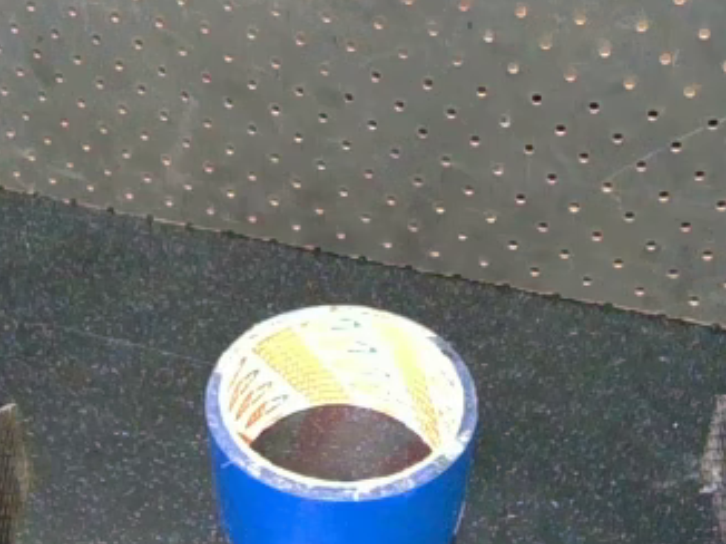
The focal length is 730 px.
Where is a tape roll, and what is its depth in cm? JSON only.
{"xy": [315, 527], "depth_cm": 22.3}
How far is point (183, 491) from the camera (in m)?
0.271
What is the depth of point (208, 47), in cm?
37.4
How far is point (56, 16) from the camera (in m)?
0.391
